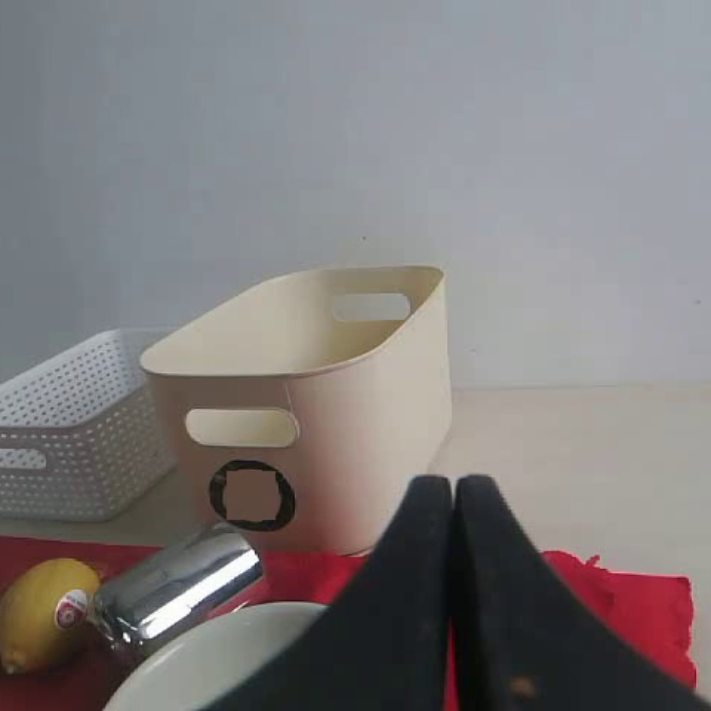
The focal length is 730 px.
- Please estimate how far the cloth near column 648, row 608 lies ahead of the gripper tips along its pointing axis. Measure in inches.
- The remaining forward travel before the fingers are even with the cloth near column 648, row 608 is 8.3 in.
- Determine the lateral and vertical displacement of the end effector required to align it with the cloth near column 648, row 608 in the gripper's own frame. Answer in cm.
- To line the gripper up with the cloth near column 648, row 608 in its own frame, it should move 10.8 cm right and 20.3 cm down.
